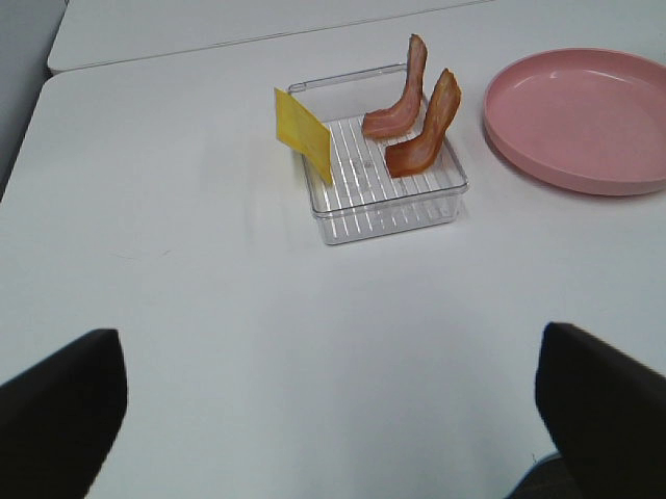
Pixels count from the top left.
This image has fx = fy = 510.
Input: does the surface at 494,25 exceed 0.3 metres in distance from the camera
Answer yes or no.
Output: yes
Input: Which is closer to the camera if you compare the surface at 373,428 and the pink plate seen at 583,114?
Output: the surface at 373,428
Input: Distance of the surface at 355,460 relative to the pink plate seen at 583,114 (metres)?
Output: about 0.411 metres
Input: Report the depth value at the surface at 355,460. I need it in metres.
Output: about 0.339 metres
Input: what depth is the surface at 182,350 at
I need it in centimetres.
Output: about 40.3 centimetres
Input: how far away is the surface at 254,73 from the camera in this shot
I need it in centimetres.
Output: about 64.5 centimetres
